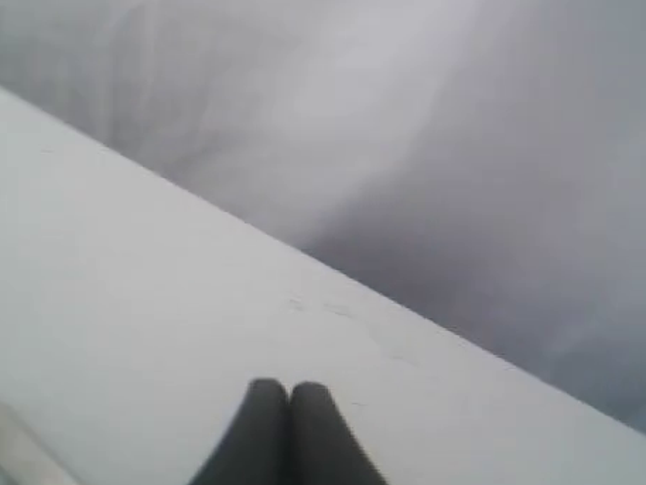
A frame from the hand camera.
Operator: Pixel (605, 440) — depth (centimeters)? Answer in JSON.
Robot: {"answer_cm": 41.5}
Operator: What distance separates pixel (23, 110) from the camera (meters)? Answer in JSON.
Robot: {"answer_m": 0.484}
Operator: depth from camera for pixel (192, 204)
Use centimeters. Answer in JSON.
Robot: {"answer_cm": 45.8}
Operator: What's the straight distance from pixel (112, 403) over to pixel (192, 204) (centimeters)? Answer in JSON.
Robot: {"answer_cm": 15.2}
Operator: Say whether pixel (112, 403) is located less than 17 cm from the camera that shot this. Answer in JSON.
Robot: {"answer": false}
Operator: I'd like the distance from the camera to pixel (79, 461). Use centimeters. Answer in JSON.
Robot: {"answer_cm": 32.8}
